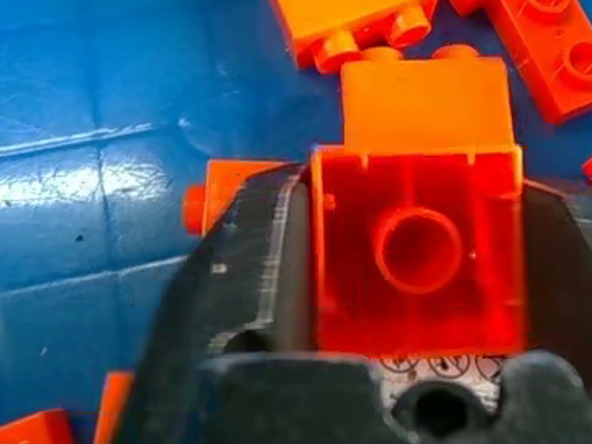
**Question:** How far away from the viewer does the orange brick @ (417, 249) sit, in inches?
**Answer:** 4.0 in

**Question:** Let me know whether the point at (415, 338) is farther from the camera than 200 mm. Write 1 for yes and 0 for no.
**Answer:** 0

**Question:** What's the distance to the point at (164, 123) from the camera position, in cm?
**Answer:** 12.9 cm

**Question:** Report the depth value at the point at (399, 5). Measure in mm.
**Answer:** 115 mm

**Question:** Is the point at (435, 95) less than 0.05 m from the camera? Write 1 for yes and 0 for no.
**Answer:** 0

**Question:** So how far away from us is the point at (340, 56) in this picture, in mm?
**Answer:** 117 mm

